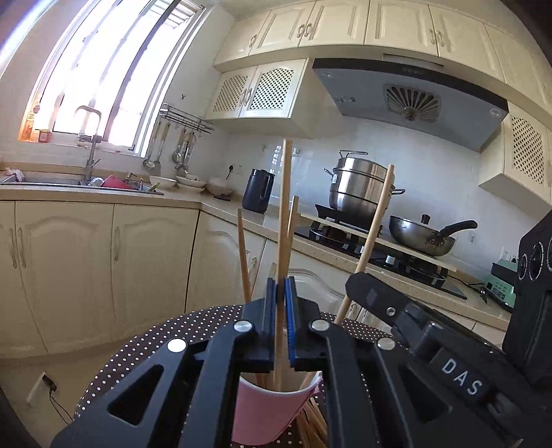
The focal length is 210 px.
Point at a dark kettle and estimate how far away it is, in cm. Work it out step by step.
Position in the image: (258, 191)
Edge pixels: (246, 187), (271, 194)
Apparent size = sqrt((271 - 246)^2 + (194 - 187)^2) = 26 px
Physical size: about 14.0 cm
Depth = focal length * physical size / apparent size = 210 * 14.0 / 26 = 113.1 cm
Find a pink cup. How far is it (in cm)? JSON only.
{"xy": [265, 410], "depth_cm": 10.5}
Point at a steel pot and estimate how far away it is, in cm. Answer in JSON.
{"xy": [358, 186], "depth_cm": 80.8}
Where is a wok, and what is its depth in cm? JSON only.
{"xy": [424, 234], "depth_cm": 63.2}
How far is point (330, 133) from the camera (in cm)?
123.6
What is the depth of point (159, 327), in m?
0.25
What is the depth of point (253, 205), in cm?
113.7
